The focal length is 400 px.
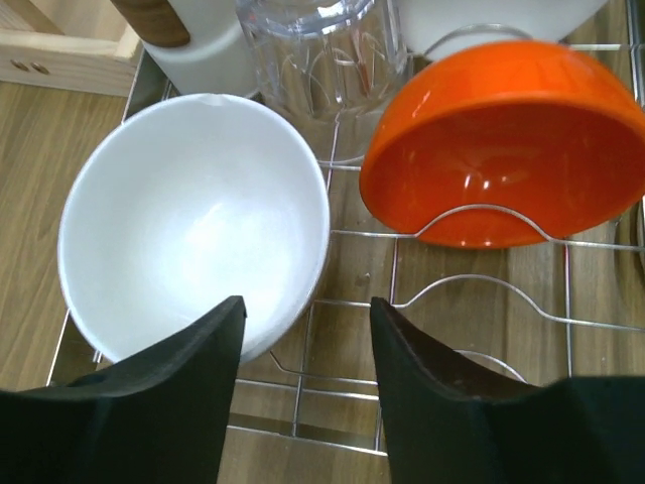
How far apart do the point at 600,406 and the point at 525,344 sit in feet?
0.726

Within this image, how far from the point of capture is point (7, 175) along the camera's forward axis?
0.337m

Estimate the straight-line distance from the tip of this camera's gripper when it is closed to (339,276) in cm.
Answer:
11.0

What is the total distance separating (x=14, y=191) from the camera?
0.331m

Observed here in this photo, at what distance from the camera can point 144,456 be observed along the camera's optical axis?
0.062 metres

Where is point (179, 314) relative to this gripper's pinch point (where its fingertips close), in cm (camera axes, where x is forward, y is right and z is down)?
(3.4, -6.1, 1.2)

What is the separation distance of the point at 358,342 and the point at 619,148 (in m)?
0.165

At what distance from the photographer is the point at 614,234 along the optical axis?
0.233m

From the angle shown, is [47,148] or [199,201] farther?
[47,148]

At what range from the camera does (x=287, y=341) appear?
9.97 inches

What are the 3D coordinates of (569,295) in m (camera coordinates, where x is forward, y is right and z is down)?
(0.228, 0.143, 0.029)

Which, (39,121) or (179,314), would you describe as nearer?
(179,314)

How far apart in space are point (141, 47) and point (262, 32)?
17.4cm

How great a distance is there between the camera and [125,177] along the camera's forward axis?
0.579ft

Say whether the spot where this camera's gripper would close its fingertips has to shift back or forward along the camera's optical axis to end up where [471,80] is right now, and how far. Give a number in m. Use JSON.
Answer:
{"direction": "back", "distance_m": 0.020}

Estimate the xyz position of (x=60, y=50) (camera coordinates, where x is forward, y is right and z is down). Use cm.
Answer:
(29.1, -19.7, -14.6)

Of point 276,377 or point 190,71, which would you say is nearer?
point 190,71

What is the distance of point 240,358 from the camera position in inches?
4.59

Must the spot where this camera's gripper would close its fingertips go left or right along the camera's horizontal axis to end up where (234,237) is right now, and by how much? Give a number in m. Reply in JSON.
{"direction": "left", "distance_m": 0.039}

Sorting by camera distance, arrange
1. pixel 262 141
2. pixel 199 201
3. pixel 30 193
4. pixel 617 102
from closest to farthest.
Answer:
pixel 617 102 → pixel 262 141 → pixel 199 201 → pixel 30 193

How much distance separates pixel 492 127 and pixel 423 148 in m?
0.031

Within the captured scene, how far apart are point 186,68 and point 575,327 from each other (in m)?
0.262

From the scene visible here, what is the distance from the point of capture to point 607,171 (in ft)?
0.514

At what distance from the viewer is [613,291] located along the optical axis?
22.5cm

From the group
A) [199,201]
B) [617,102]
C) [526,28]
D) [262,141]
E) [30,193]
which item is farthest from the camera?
[30,193]

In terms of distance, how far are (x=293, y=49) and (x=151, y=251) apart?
0.111m

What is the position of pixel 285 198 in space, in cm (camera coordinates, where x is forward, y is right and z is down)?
(18.0, -1.8, -2.2)
